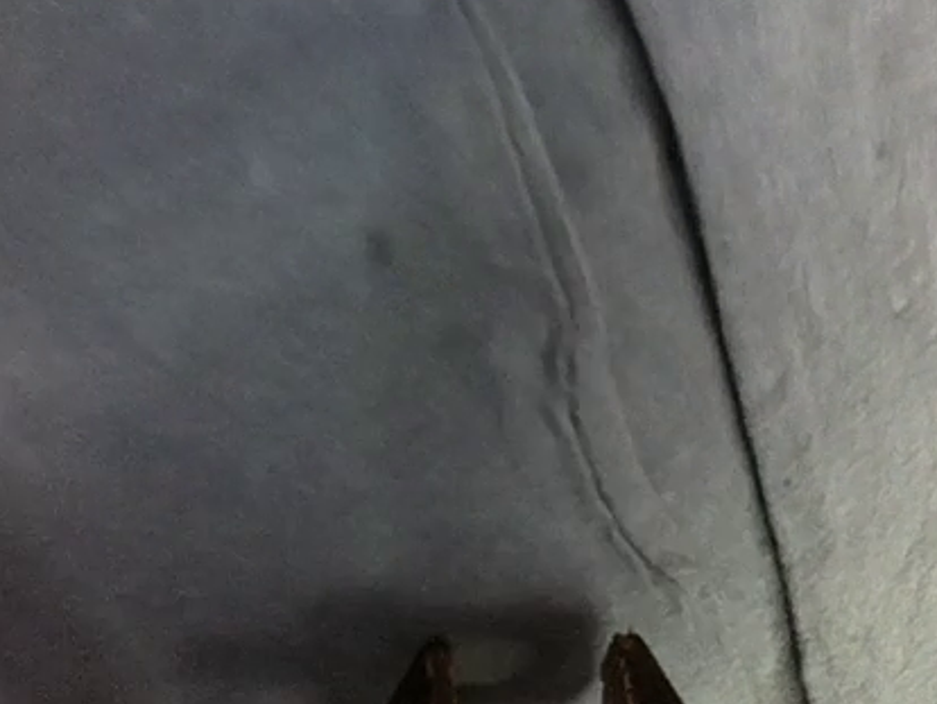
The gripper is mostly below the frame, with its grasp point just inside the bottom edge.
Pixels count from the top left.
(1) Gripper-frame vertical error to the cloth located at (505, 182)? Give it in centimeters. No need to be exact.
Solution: up by 6 cm
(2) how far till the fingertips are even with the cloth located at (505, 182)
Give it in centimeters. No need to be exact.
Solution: 3 cm
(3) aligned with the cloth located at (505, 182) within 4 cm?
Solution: no
